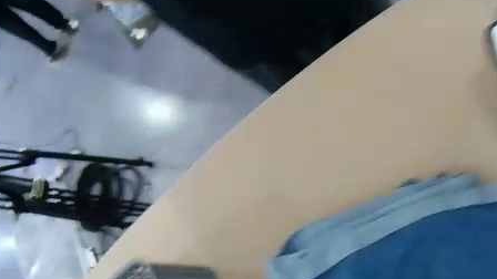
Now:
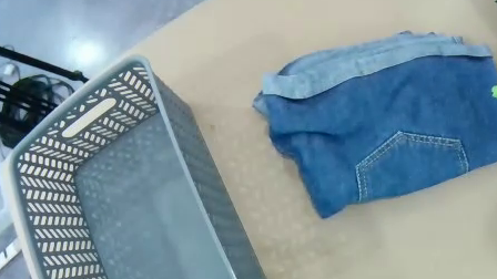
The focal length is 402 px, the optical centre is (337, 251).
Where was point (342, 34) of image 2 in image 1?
[347, 183]
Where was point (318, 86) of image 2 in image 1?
[320, 266]
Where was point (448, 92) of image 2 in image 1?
[461, 252]
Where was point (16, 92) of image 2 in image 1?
[87, 179]
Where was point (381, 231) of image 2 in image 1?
out of view
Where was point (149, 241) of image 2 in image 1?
out of view
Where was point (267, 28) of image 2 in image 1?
[272, 182]
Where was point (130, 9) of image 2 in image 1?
[183, 89]
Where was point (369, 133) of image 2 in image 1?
out of view
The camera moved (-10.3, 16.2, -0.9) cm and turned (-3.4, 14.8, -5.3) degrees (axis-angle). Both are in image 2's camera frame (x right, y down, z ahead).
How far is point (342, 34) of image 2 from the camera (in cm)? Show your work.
Match in image 1: (347, 183)
Lens distortion: too large to triangulate
Estimated depth ~ 45.2 cm
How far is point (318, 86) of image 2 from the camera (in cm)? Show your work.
Match in image 1: (320, 266)
Lens distortion: too large to triangulate
Estimated depth ~ 40.8 cm
